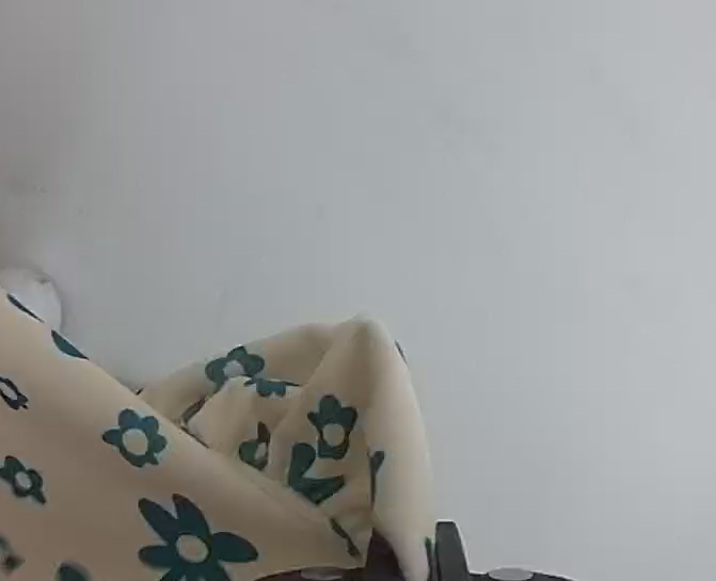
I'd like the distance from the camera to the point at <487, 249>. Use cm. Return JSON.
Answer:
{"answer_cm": 63.0}
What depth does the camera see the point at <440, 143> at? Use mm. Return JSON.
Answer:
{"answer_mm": 624}
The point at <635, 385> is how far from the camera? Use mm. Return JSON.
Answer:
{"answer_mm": 625}
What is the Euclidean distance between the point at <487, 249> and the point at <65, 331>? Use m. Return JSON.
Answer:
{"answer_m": 0.380}
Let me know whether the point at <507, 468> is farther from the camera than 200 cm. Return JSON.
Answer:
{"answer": false}
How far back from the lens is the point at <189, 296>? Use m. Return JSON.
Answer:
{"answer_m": 0.671}
